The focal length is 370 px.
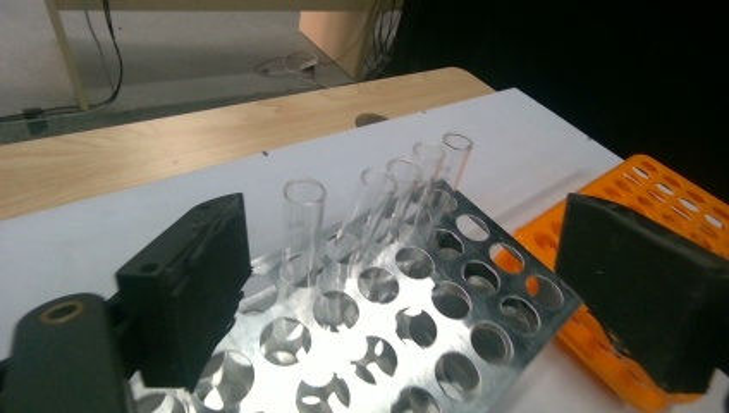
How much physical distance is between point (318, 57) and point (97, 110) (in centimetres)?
108.7

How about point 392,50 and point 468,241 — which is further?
point 392,50

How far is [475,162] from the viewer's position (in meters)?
0.383

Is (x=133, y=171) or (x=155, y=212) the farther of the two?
(x=133, y=171)

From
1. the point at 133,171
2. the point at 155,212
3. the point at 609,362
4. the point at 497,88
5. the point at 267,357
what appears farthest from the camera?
the point at 497,88

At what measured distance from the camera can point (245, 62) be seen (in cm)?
180.4

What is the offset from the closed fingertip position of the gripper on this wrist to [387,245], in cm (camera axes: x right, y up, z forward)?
(0.1, -1.7, 6.8)

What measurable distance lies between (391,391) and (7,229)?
24.3 centimetres

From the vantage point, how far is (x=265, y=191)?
0.287 metres

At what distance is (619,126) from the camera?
994 millimetres

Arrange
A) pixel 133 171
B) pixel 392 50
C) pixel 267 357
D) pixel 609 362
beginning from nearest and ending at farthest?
pixel 267 357
pixel 609 362
pixel 133 171
pixel 392 50

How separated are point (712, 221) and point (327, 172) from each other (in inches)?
13.03

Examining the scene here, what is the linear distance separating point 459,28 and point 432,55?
0.130m

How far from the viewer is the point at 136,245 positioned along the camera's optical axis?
0.231 m

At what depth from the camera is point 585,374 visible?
24.1cm

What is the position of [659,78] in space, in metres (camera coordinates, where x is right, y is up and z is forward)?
(0.719, 0.313, 0.901)

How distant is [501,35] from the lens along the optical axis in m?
1.208

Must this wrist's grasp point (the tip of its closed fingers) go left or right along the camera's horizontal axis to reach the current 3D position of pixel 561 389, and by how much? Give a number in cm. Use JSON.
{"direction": "right", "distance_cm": 11.3}

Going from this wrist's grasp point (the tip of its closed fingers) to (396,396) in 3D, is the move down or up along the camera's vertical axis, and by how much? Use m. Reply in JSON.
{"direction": "down", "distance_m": 0.065}

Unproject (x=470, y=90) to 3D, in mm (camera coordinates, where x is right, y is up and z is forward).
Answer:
(156, 171, 548)

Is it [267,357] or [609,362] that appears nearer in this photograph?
[267,357]

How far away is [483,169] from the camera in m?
0.378

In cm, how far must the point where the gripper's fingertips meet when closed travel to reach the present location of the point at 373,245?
6.8

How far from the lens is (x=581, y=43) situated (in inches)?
40.31

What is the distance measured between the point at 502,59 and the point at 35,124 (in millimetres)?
1562

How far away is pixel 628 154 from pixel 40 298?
1.204m

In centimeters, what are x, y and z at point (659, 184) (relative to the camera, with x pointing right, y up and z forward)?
(27.1, 2.0, 34.0)
